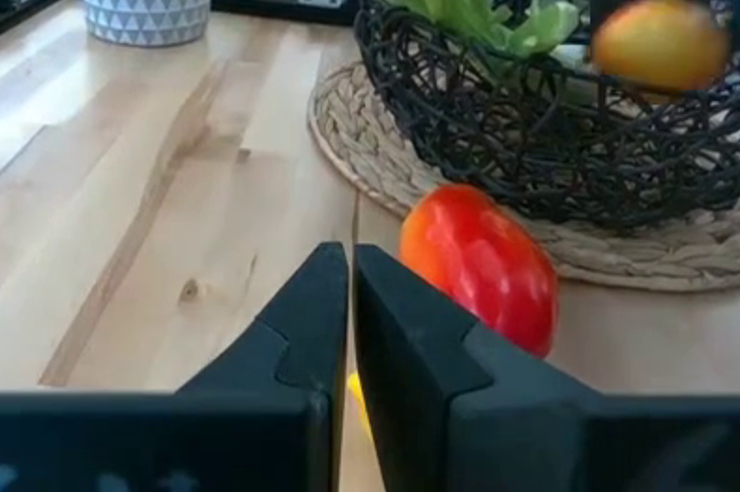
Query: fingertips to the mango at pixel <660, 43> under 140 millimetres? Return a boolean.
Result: false
